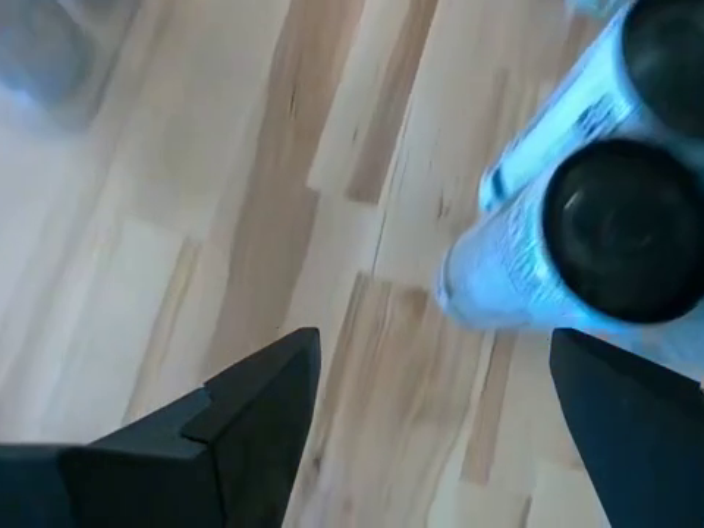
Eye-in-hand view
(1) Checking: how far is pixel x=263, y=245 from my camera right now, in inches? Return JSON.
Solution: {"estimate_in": 10.9}
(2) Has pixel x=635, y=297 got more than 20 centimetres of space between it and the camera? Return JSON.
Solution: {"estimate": false}
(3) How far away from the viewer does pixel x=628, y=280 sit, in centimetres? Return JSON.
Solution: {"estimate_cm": 11.9}
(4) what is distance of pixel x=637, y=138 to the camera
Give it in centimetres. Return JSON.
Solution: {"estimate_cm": 12.6}
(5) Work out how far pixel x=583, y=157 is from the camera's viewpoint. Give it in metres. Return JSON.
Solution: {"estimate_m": 0.123}
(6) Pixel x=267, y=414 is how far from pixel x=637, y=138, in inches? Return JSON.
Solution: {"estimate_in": 4.8}
